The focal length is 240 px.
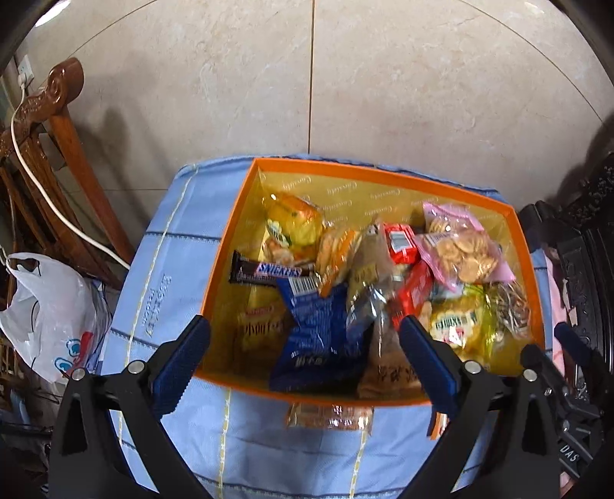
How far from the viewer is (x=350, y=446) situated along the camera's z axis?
19.1cm

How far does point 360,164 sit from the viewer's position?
33.9 centimetres

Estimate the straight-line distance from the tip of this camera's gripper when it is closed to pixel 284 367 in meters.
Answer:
0.060

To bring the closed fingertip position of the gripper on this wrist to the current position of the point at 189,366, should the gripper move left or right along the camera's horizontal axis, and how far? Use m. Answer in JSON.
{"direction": "left", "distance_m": 0.047}

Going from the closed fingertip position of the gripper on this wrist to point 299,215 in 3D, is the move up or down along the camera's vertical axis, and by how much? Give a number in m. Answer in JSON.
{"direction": "up", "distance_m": 0.072}

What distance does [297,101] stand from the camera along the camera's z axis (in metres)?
0.265

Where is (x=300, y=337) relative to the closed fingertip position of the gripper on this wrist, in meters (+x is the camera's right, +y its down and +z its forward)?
(-0.003, 0.028, 0.036)

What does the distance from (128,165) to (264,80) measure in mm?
372

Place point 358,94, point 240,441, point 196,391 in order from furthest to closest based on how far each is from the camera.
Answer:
point 358,94 → point 196,391 → point 240,441

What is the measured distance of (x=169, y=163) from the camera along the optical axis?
38.5 centimetres

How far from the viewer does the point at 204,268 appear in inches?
11.43

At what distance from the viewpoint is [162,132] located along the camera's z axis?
0.317 meters

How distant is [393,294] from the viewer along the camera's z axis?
0.151 metres

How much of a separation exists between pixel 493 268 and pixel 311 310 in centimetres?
17.9

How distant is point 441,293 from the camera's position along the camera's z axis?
197mm

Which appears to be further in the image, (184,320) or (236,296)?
(184,320)

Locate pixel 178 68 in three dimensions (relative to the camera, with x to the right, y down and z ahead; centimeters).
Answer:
(-17.6, -25.5, 21.4)

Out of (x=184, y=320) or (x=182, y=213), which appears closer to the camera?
(x=184, y=320)

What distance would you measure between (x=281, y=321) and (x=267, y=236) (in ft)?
0.377

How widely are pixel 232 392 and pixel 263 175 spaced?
0.800 ft

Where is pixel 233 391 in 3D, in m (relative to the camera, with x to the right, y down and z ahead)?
(-0.079, 0.154, 0.220)

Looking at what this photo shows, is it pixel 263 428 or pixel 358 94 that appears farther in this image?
pixel 358 94

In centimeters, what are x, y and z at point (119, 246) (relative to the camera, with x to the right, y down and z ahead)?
(-32.2, -1.1, 31.4)

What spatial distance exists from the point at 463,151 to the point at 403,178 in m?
0.163

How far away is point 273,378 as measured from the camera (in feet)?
0.513

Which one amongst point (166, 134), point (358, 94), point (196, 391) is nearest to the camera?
point (196, 391)
